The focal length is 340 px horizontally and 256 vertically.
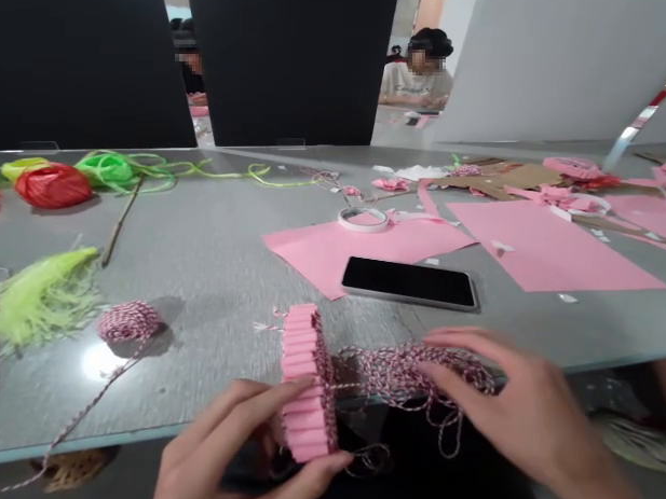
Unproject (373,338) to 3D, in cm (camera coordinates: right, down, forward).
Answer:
(4.5, 12.5, 39.1)

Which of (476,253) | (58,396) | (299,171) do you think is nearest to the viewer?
(58,396)

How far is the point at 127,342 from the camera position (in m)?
0.359

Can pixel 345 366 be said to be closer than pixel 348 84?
Yes

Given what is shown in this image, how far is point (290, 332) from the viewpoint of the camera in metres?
0.285

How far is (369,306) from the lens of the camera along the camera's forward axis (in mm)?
432

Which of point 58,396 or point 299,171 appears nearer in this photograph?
point 58,396

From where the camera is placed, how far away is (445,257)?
1.736ft

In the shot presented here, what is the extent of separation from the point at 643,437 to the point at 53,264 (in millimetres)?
1580

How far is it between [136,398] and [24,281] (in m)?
0.254

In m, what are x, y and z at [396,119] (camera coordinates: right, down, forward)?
(0.294, -0.794, 1.465)

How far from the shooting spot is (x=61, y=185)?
0.597 m

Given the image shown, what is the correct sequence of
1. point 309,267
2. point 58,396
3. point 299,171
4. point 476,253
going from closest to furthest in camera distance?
point 58,396, point 309,267, point 476,253, point 299,171

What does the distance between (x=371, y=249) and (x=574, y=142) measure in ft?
4.094

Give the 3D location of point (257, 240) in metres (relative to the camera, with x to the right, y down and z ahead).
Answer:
(-0.120, -0.023, 0.546)

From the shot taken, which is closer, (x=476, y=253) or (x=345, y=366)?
(x=345, y=366)

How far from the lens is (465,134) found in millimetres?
1187

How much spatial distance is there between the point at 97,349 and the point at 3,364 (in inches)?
3.27

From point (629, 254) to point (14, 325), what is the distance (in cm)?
86.9

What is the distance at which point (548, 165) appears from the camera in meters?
0.872

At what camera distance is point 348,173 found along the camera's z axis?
812 mm

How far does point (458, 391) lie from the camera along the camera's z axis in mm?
279

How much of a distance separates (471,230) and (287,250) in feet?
1.075
